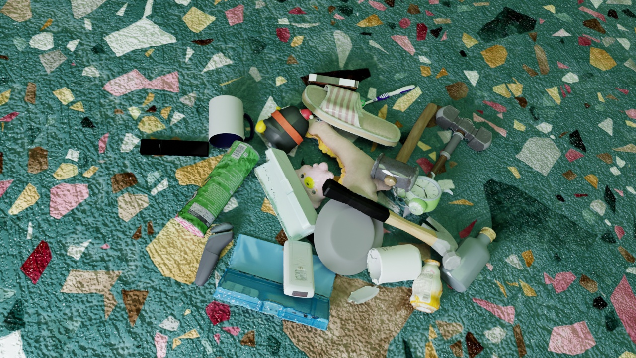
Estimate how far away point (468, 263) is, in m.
1.006
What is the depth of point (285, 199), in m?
0.964
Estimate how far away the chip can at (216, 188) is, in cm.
99.0
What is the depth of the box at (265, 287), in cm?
94.3
